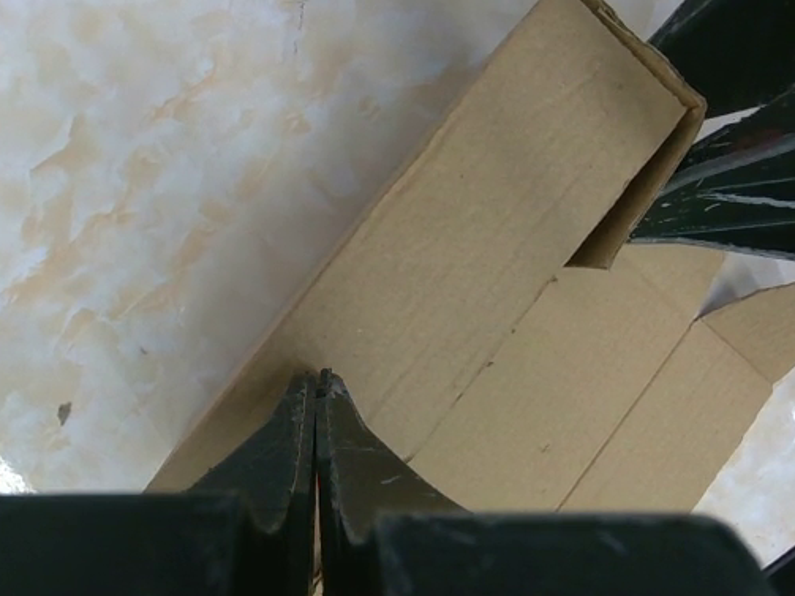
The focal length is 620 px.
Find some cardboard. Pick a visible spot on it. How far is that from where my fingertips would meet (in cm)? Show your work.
Where the fingertips would meet: at (317, 390), depth ≈ 14.9 cm
Cardboard: at (552, 155), depth ≈ 15.7 cm
Ahead = object depth - fingertip depth = 15.7 - 14.9 = 0.8 cm
Right of the fingertips ≈ 6.0 cm
Down from the fingertips ≈ -5.9 cm
Straight-line distance = √(ahead² + right² + down²) = √(0.8² + 6.0² + (-5.9)²) = 8.5 cm
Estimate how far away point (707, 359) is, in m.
0.262
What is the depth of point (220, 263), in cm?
23.4
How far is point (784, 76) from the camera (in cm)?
18.6
